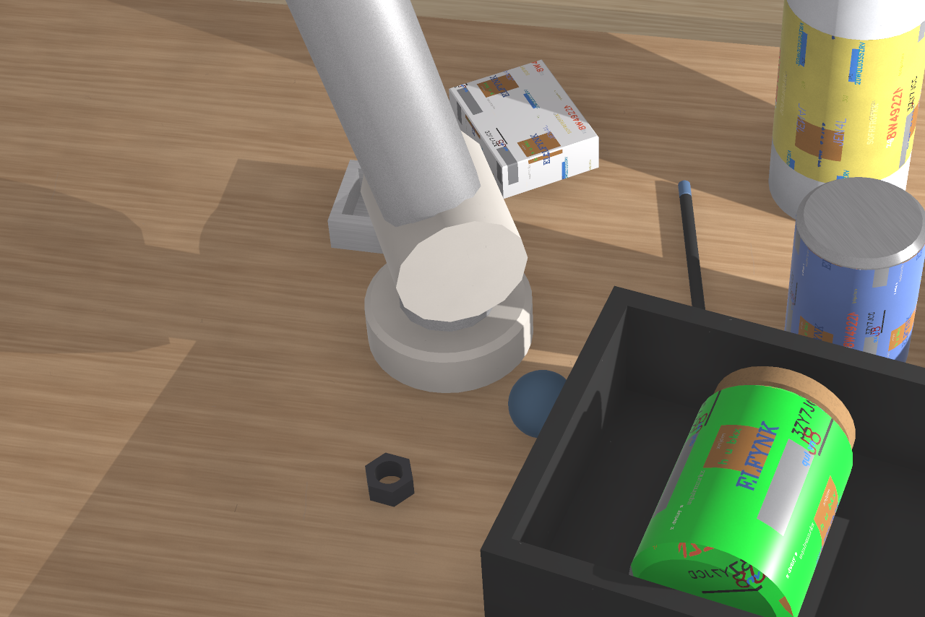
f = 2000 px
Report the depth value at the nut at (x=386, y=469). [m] 1.146 m
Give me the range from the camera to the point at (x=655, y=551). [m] 1.011 m
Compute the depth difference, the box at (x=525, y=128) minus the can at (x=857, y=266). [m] 0.210 m
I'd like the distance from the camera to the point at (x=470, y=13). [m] 2.630 m
